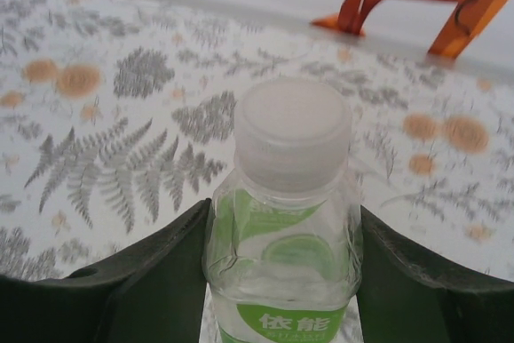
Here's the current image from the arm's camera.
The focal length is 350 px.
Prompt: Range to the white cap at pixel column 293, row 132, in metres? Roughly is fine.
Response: 0.09m.

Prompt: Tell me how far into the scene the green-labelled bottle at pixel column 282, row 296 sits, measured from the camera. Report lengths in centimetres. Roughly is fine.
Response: 12cm.

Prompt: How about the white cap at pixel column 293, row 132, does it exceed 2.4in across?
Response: No.

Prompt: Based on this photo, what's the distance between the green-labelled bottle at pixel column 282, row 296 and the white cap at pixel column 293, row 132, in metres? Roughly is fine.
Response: 0.06m.

